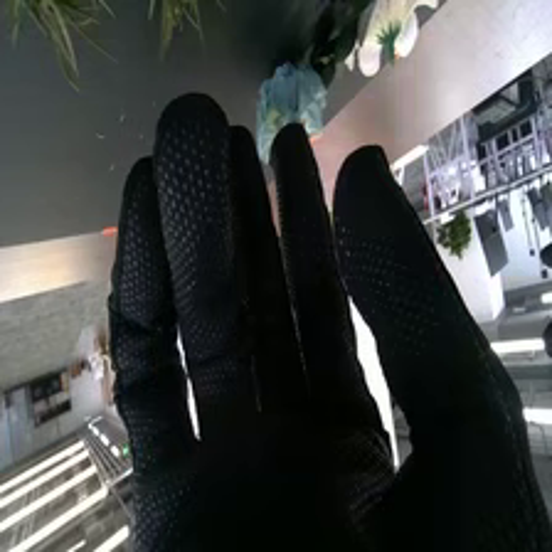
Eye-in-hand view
Work out how far pixel (129,420) is from the camera's viewpoint. Answer: 9.0 centimeters.
